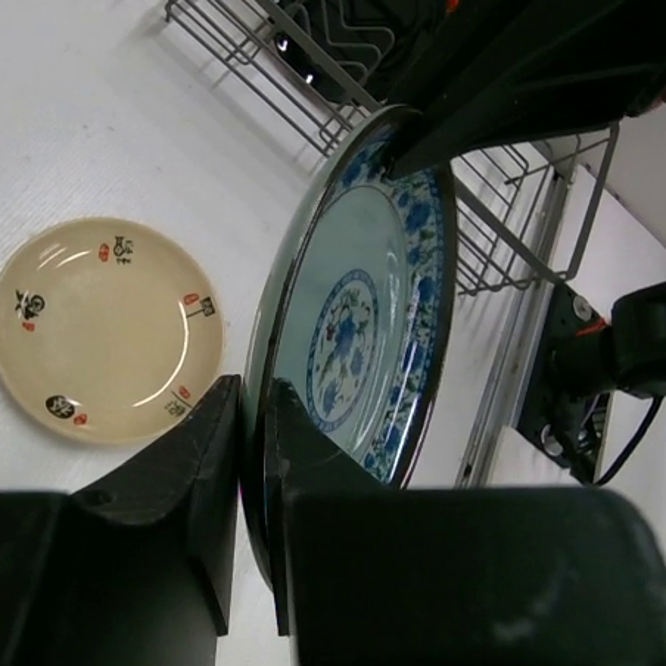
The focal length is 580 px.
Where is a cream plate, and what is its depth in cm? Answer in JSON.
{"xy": [108, 326], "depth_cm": 38.1}
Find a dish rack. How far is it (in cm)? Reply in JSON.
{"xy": [196, 5], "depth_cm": 47.6}
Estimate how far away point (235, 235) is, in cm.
45.3
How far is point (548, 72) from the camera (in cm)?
15.1
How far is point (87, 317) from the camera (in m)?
0.376
